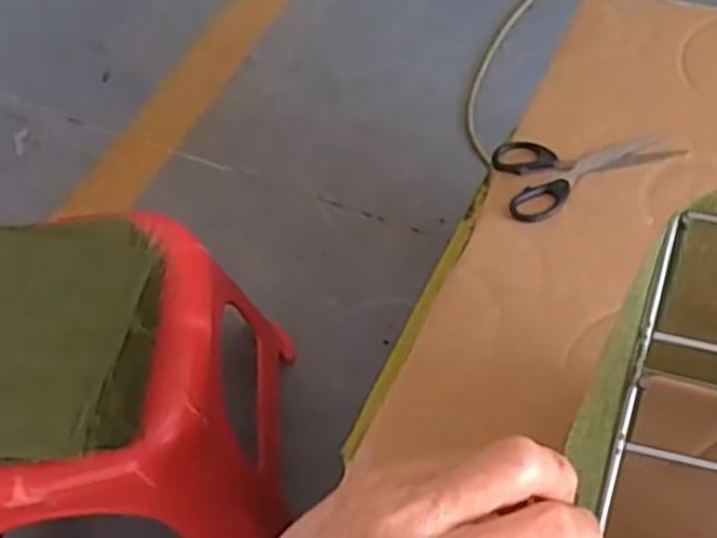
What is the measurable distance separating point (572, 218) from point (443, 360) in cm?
16.0

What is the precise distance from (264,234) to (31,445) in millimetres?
516

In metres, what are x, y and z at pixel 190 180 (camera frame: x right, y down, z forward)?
(-0.214, -0.112, 1.172)

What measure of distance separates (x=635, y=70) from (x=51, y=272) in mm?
510

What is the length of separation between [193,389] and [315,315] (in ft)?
1.111

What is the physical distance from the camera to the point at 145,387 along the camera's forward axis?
681mm

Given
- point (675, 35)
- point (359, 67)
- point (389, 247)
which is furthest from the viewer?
point (359, 67)

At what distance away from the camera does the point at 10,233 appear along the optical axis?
737mm

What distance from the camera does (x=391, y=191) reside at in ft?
3.685

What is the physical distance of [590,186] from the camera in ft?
2.136

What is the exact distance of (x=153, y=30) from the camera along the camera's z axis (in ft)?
4.617

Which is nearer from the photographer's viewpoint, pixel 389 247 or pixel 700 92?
pixel 700 92

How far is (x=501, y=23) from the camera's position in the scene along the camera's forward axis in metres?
1.271

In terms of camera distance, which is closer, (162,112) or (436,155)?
(436,155)

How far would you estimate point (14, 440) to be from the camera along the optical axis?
63.4 centimetres

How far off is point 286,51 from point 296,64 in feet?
0.107

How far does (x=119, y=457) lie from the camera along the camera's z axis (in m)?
0.667

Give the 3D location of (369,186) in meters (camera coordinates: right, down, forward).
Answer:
(0.019, -0.107, 1.132)

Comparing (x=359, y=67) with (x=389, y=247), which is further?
(x=359, y=67)

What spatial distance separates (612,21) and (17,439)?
0.593m

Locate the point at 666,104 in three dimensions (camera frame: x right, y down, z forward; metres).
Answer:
(0.258, -0.138, 0.687)

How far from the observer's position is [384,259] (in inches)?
42.21

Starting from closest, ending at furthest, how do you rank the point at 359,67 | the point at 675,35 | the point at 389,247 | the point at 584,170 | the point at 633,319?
1. the point at 633,319
2. the point at 584,170
3. the point at 675,35
4. the point at 389,247
5. the point at 359,67
